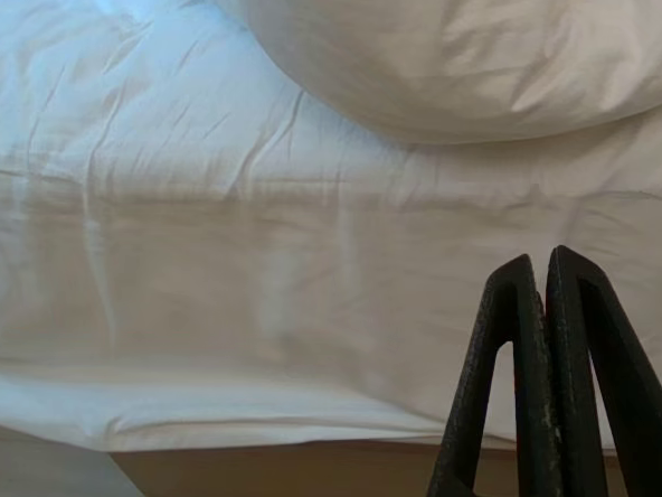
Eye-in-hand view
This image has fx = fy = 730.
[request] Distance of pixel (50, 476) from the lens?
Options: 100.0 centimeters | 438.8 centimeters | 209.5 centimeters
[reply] 100.0 centimeters
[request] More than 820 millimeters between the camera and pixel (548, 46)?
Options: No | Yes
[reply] No
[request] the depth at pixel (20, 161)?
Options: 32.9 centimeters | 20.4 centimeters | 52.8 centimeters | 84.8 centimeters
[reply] 52.8 centimeters
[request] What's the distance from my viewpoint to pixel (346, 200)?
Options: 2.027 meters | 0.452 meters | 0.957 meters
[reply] 0.452 meters
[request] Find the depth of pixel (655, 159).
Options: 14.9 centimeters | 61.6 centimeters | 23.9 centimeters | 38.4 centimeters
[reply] 38.4 centimeters
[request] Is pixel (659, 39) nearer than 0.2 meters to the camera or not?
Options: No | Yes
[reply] No
